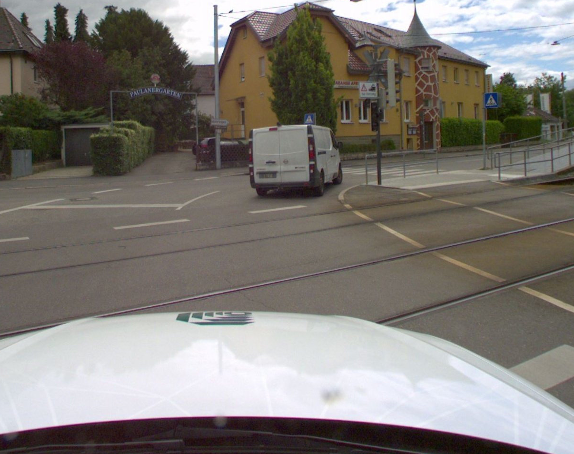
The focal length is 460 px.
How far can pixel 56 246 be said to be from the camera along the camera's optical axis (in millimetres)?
6760

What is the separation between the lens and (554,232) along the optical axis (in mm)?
7957

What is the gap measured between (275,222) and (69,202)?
6.76 meters

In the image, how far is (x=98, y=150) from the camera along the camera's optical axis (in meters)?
20.2

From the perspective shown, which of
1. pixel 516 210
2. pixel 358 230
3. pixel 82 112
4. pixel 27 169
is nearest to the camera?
pixel 358 230

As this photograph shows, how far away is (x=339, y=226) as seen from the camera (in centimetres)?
834

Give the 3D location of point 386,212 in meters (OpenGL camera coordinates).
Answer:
(1.93, 0.35, -9.95)

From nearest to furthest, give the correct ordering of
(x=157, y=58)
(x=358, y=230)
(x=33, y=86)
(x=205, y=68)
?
(x=358, y=230) → (x=33, y=86) → (x=157, y=58) → (x=205, y=68)

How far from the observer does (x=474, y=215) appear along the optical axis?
949 cm

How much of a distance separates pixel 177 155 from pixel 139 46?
459 inches

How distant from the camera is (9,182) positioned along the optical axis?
1761cm

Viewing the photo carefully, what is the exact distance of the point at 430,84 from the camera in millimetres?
36117

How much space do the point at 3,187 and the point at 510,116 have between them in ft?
161

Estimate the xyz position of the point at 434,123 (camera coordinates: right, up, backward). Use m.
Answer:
(11.09, 8.06, -37.21)

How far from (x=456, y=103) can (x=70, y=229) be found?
143 feet

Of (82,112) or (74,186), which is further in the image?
(82,112)

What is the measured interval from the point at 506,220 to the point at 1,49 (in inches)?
1189

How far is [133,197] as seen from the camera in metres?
13.1

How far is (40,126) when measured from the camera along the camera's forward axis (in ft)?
75.2

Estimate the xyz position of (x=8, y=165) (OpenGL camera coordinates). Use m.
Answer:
(-12.14, 2.49, -18.34)

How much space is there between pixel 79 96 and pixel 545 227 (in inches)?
988

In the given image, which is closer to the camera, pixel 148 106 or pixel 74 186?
pixel 74 186

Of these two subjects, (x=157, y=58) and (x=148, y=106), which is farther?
(x=157, y=58)
